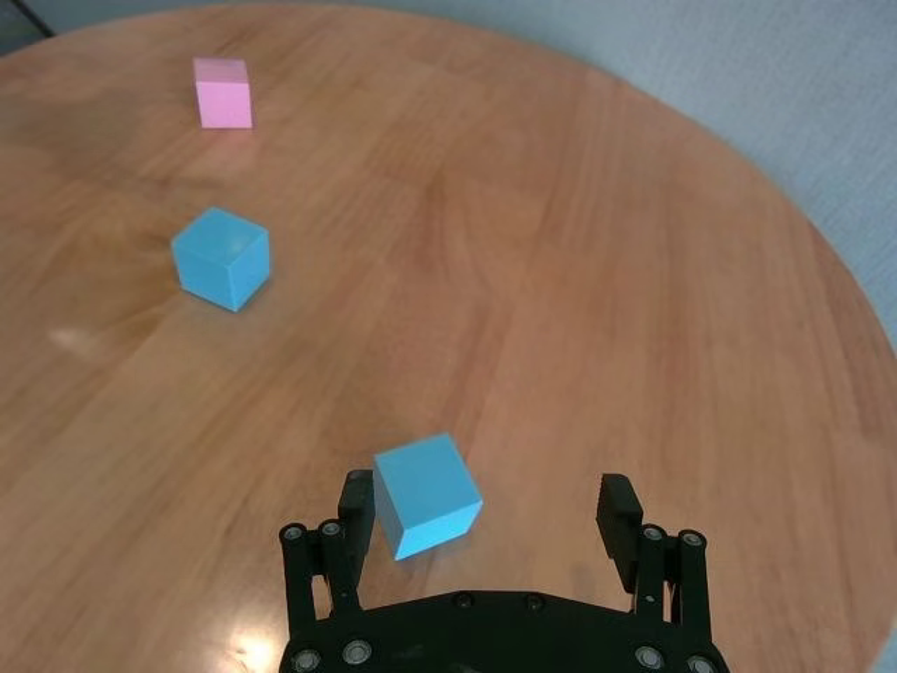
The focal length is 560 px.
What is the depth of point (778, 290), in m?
0.36
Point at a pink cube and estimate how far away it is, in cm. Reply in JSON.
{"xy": [222, 80], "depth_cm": 33.0}
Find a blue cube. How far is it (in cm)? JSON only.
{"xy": [222, 258], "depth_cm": 24.2}
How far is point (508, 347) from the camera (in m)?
0.28
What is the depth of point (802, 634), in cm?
21.7
